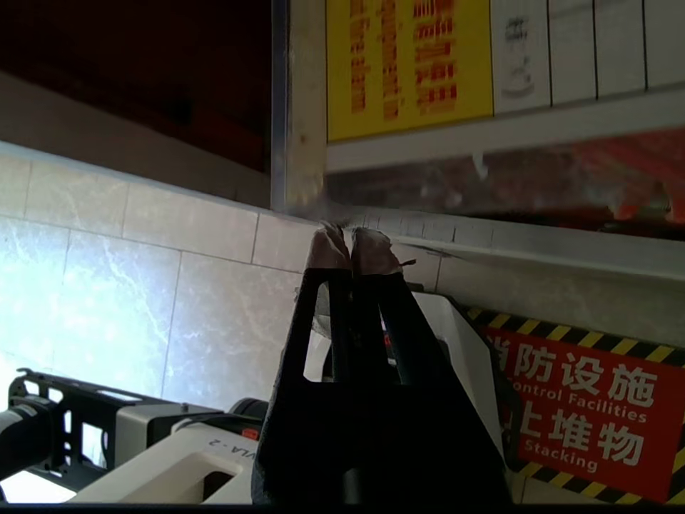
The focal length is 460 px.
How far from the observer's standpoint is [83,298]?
1937 mm

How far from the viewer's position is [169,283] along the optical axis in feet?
5.724

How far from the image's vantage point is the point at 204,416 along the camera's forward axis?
57.9cm

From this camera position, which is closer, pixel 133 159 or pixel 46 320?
pixel 133 159

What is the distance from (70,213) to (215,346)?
0.993 m

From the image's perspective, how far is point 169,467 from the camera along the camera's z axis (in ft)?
1.506

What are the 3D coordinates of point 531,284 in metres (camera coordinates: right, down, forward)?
(0.467, 0.068, 1.178)

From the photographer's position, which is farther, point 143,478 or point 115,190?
point 115,190

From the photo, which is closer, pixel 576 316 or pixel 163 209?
pixel 576 316

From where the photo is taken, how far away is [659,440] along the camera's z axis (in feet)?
3.510

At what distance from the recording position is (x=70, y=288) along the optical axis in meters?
1.975

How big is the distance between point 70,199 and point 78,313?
1.703 feet

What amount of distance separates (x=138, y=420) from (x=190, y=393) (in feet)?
3.877

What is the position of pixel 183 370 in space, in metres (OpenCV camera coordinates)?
(-0.600, 0.427, 1.700)

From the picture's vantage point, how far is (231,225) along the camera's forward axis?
5.339ft

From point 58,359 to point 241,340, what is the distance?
1.015 m

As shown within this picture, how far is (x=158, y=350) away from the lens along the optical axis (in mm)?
1751
